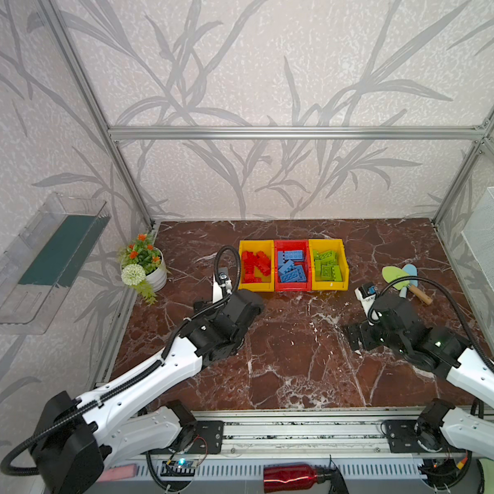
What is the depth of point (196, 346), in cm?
53.4
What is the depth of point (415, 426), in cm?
75.6
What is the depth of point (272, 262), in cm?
100.5
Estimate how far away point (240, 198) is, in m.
1.192
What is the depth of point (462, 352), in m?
0.518
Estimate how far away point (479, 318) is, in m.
1.012
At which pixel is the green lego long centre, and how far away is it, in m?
(323, 271), 1.044 m
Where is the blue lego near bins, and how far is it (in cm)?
(288, 255), 107.8 cm
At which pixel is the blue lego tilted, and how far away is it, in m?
(290, 272), 1.036 m
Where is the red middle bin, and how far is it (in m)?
(281, 245), 1.112 m
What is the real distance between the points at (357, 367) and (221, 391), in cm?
38.4
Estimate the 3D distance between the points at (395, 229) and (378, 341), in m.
0.653
